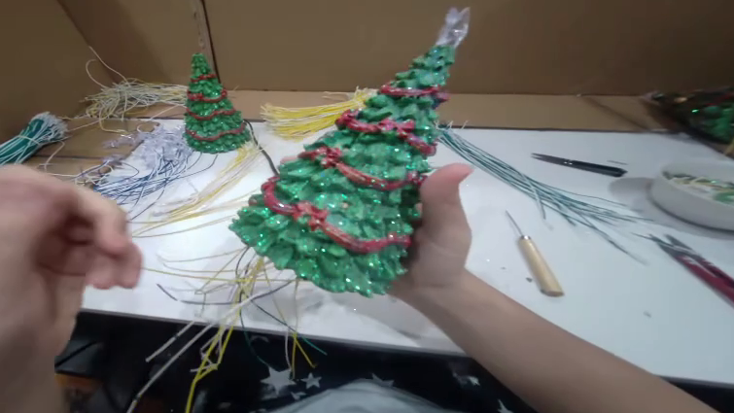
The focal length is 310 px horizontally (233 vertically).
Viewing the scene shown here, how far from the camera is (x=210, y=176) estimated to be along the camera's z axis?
1.189 ft

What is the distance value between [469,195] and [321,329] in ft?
0.892

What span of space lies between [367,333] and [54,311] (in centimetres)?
21.4

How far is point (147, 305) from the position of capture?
228mm

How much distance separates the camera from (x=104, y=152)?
357 mm

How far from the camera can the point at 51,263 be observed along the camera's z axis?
112 millimetres

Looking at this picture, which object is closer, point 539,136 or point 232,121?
point 232,121

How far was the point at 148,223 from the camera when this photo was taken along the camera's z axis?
0.287m

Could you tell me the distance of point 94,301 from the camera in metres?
0.219

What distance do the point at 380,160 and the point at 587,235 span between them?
32.6cm

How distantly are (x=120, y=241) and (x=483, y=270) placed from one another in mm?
315

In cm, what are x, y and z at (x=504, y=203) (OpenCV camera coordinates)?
(14.7, -0.9, 42.4)

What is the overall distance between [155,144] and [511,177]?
495 mm

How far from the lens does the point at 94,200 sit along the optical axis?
4.17 inches

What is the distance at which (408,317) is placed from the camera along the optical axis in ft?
0.925

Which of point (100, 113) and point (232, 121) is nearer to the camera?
point (232, 121)

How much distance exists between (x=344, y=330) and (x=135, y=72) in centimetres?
71.1

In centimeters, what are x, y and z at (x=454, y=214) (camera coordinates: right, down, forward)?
(3.9, 0.4, 17.1)

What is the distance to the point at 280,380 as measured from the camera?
1.130 feet

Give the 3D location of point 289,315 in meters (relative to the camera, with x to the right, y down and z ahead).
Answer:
(-0.058, 0.107, 0.237)
